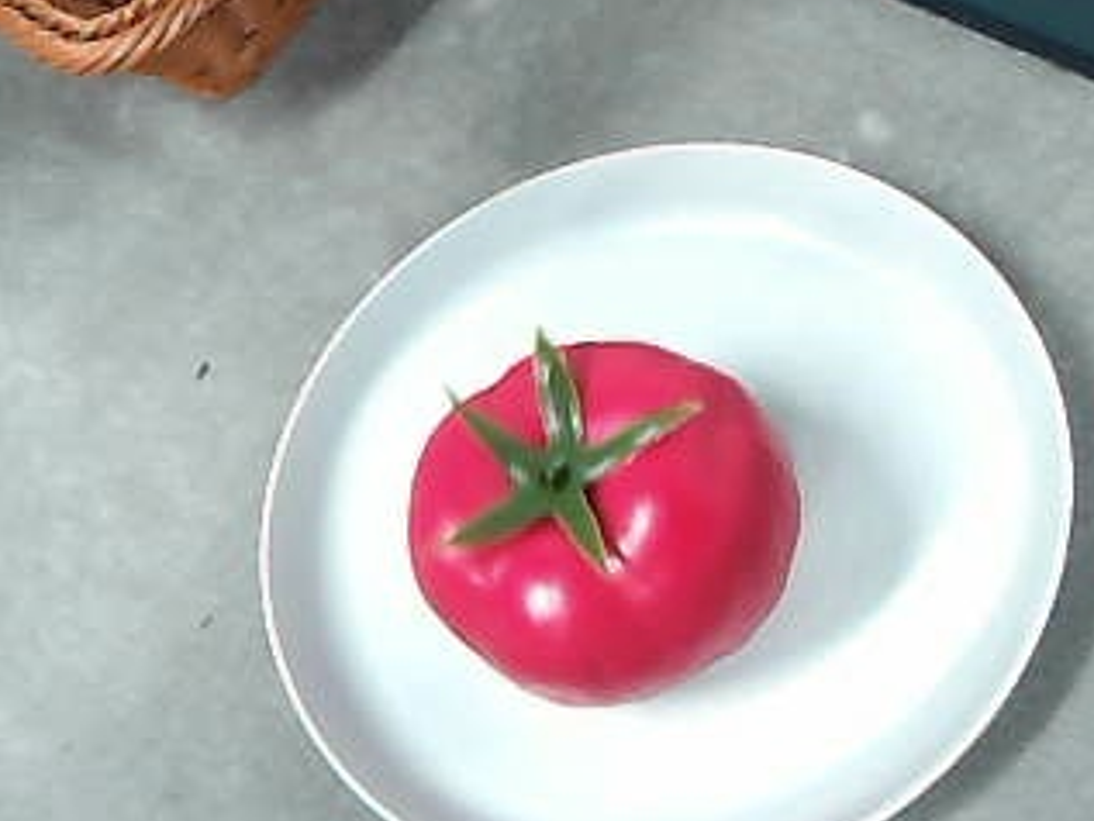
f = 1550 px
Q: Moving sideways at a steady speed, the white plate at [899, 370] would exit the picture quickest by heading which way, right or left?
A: right
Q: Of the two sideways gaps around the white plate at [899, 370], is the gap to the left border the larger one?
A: yes
